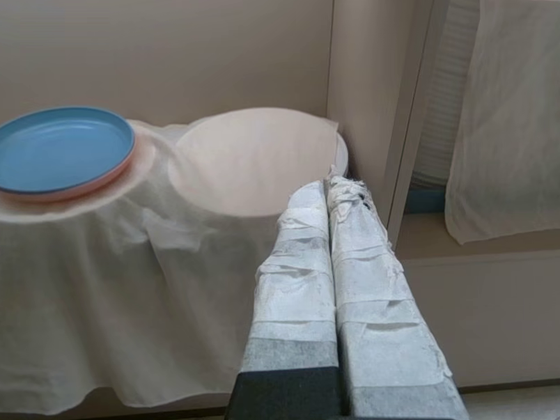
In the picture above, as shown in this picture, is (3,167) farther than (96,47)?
No

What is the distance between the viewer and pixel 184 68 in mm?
746

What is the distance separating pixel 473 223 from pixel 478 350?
252mm

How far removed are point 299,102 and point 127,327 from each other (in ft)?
1.54

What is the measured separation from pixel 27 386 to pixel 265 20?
62.4cm

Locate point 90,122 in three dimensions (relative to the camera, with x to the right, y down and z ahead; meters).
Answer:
(-0.277, -0.127, 0.655)

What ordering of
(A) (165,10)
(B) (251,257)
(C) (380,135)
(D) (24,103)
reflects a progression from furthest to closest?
(D) (24,103) → (A) (165,10) → (B) (251,257) → (C) (380,135)

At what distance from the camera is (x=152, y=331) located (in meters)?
0.59

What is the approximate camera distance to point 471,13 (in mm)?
482

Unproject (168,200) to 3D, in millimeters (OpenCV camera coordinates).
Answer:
(-141, -11, 565)

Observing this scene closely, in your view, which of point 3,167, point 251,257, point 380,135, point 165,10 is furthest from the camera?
point 165,10

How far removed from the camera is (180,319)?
0.58 metres

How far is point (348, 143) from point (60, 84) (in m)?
0.49

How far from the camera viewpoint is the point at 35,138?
63.4 centimetres

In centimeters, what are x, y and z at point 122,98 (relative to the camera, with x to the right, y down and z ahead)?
(-27.1, -19.0, 76.9)

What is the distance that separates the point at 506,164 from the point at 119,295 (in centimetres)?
52.9

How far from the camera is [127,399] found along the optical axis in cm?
60.1

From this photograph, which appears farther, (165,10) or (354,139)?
(165,10)

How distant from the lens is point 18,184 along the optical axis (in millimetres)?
559

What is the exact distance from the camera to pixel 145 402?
2.000ft

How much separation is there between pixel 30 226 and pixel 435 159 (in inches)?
20.36

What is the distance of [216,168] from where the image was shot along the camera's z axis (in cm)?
60.2
